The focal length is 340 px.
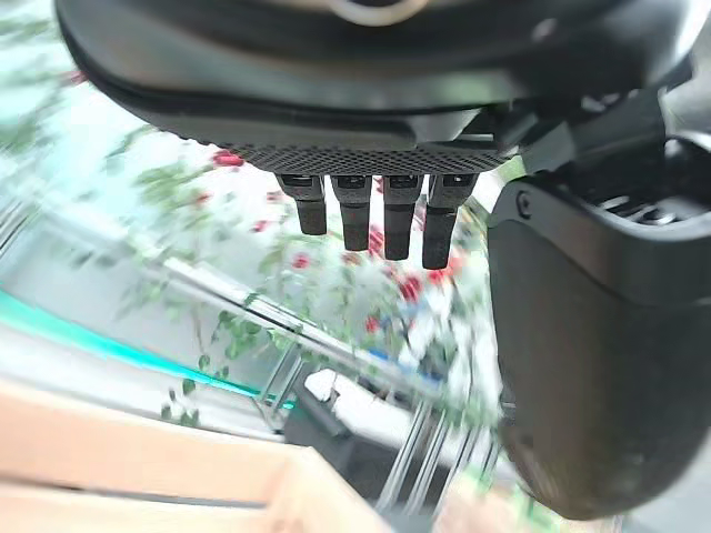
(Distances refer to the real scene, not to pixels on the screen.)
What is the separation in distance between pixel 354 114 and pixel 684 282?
7.7 cm

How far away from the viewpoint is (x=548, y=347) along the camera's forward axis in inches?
4.15

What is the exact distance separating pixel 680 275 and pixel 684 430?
0.06 m

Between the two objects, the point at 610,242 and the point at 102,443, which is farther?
the point at 102,443

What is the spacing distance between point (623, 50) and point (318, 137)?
5.1 cm

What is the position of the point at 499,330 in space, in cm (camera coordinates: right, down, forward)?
(4.9, 2.0, 13.0)

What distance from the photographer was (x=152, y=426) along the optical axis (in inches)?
12.15

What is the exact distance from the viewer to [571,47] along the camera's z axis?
0.05m

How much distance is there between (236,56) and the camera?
0.05 meters

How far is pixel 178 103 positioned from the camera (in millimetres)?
60

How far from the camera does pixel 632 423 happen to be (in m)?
0.10

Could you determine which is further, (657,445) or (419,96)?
(657,445)

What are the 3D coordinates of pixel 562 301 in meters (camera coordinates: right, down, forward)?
(0.052, 0.006, 0.093)

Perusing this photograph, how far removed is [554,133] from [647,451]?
9.7cm

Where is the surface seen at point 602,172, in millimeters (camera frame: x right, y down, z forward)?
(54, -25, 80)

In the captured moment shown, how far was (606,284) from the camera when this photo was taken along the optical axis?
78 millimetres

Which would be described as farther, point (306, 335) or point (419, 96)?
point (306, 335)

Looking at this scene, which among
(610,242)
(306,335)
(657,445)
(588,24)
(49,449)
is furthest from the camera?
(306,335)

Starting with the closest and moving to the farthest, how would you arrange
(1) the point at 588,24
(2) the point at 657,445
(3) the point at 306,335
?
(1) the point at 588,24
(2) the point at 657,445
(3) the point at 306,335

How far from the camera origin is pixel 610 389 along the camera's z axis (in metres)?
0.09

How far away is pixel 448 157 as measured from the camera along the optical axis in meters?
0.07

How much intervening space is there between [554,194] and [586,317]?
0.03m
